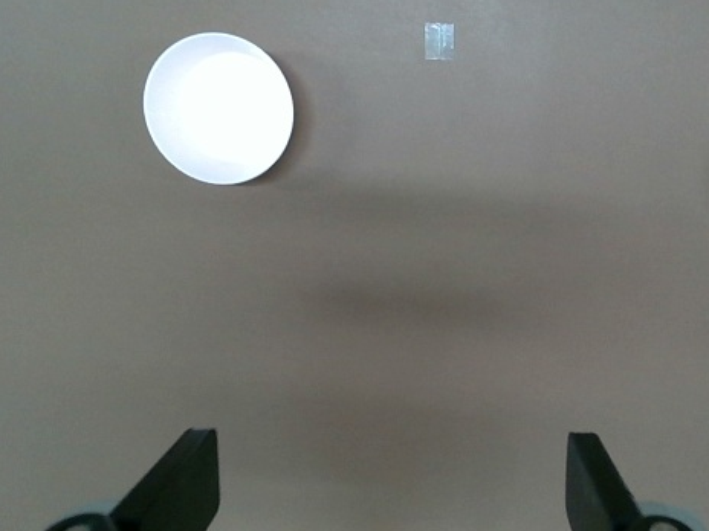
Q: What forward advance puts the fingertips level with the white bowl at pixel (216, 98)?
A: Counting only the direction the gripper points, the white bowl at pixel (216, 98) is ahead of the jaw tips by 355 mm.
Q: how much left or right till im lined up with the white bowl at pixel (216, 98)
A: With respect to the gripper tips, the lateral displacement of the white bowl at pixel (216, 98) is 176 mm left.
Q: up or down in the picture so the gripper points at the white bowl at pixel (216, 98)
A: To point right at the white bowl at pixel (216, 98), the image-frame shift for the gripper is up.
